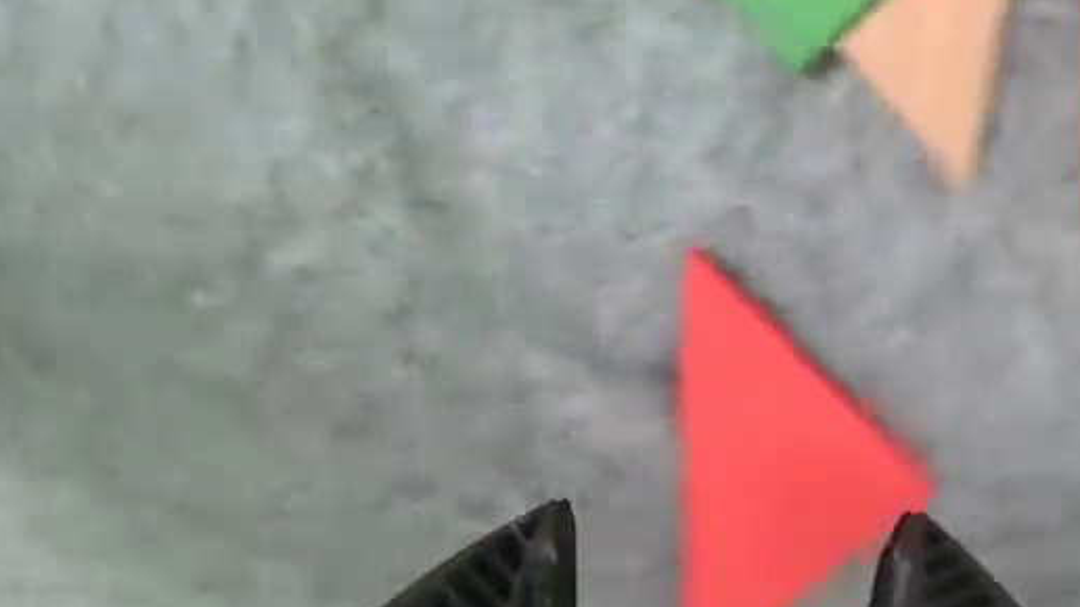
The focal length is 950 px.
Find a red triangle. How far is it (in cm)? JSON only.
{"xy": [796, 480], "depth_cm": 19.5}
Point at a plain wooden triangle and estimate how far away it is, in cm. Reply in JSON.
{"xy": [926, 47], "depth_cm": 15.7}
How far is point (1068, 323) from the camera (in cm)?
18.4
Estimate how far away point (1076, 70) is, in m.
0.16
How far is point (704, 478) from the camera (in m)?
0.20
